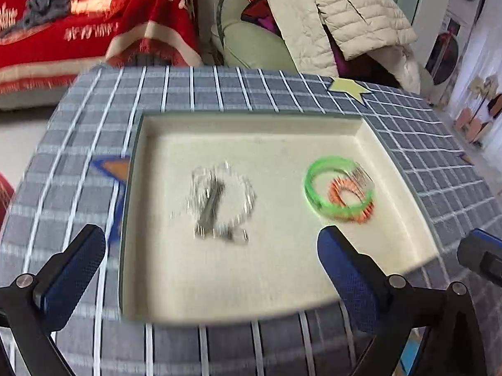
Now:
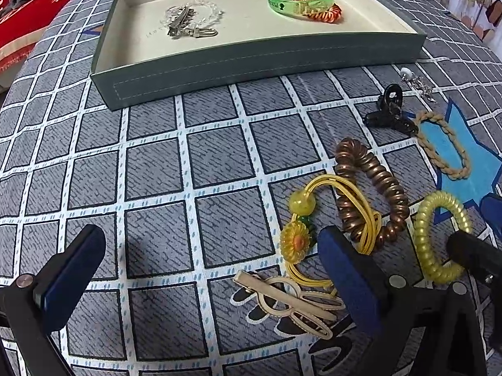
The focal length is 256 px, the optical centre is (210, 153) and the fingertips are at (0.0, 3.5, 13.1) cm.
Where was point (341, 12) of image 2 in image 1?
[374, 209]
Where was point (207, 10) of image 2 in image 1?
[238, 188]
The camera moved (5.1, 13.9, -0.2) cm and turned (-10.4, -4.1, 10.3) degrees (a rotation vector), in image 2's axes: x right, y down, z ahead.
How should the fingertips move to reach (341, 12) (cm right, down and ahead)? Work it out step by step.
Match in image 1: (374, 209)
Lens distortion: too large to triangulate
Depth by eye: about 21.9 cm
Right of the camera: about 14.1 cm
Down from the camera: about -15.3 cm
From the fingertips = (right, down, depth) - fingertips = (14.1, -15.3, 21.9) - (0.0, 3.5, 13.1) = (14.1, -18.8, 8.8) cm
Between the fingers? no
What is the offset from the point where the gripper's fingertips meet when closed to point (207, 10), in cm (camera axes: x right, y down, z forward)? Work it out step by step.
Match in image 1: (238, 188)
Lens distortion: too large to triangulate
Depth by eye: about 24.9 cm
Right of the camera: about -0.4 cm
Down from the camera: about -15.7 cm
From the fingertips = (right, down, depth) - fingertips = (-0.4, -15.7, 24.9) - (0.0, 3.5, 13.1) = (-0.4, -19.2, 11.8) cm
Between the fingers? no
